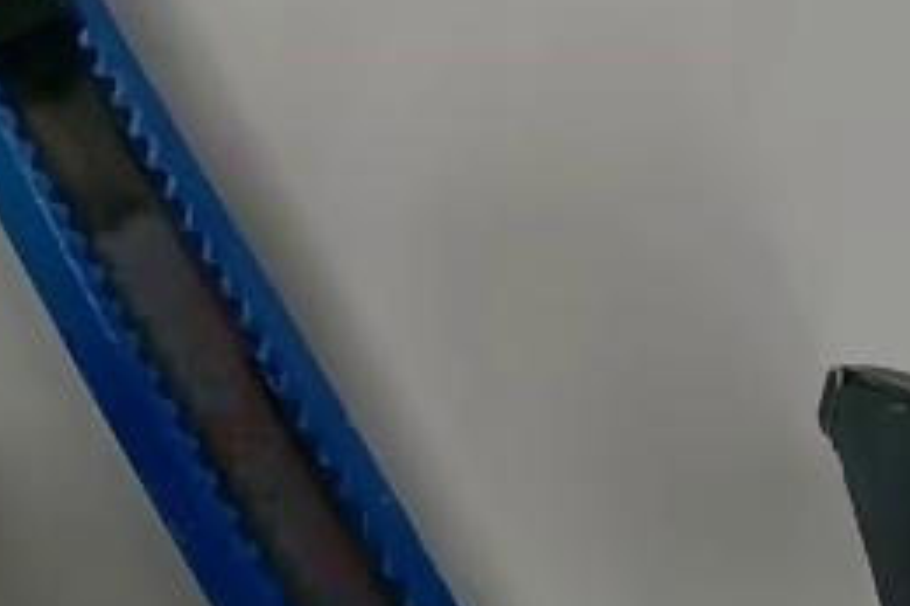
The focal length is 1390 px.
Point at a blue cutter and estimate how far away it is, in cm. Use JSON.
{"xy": [334, 604], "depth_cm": 10.0}
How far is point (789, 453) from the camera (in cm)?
11.1
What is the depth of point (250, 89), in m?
0.12
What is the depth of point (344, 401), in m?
0.11
